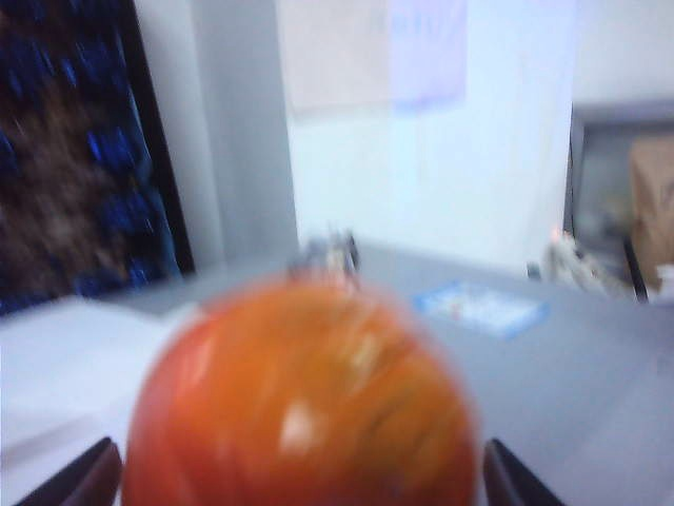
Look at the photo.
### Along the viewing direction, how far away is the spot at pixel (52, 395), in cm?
20.0cm

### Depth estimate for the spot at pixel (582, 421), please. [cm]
17.3cm

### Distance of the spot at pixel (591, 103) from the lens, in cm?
100.3cm

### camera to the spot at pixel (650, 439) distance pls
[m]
0.162m

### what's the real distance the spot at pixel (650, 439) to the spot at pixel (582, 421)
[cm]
2.1cm

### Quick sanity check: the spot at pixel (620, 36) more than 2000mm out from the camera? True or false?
false

